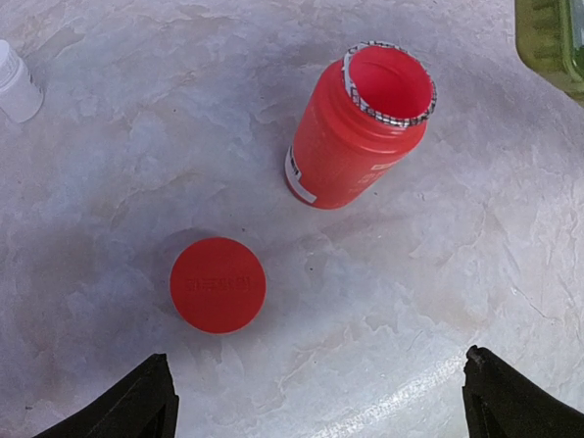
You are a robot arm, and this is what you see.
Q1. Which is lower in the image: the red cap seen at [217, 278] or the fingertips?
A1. The fingertips are lower in the image.

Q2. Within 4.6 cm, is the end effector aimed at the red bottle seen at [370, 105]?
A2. nope

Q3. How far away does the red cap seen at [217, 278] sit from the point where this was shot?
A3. Depth: 17.2 cm.

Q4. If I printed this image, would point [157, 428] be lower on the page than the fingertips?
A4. Yep.

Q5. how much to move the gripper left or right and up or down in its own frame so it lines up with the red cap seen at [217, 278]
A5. Move 5.1 cm left and 2.4 cm down.

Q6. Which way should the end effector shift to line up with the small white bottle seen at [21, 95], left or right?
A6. Left, as far as I can tell.

